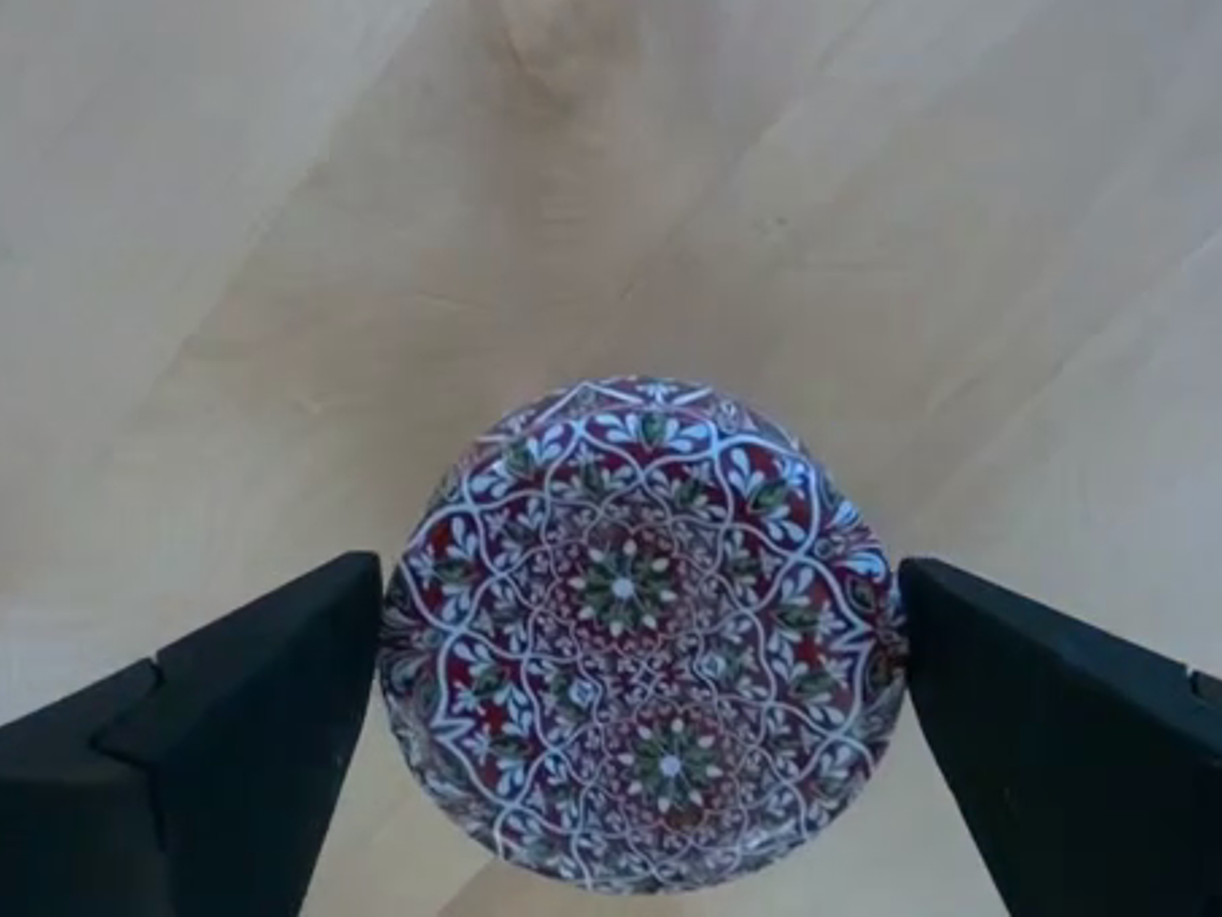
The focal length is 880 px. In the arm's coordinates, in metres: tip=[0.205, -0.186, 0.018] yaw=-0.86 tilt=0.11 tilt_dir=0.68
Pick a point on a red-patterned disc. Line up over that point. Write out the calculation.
Red-patterned disc: pixel (643, 632)
Going straight down, the gripper lands at: (633, 592)
Offset right in the image ≈ 0.000 m
Offset up in the image ≈ 0.000 m
Image right, in the arm's axes = (cos(yaw), sin(yaw)) = (cos(-0.86), sin(-0.86)) = (0.652, -0.758)
Image up, in the arm's axes = (-sin(yaw), cos(yaw)) = (0.758, 0.652)
Move = offset right × image right + offset up × image up = 0.000 × (0.652, -0.758) + 0.000 × (0.758, 0.652) = (0.000, 0.000) m
Target = tip + move = (0.205, -0.186) + (0.000, 0.000) = (0.205, -0.186) m
Distance to move = √(0.000² + 0.000²) = 0.000 m
Lined up before moving (within 0.02 m)? 0.000 < 0.02, so yes
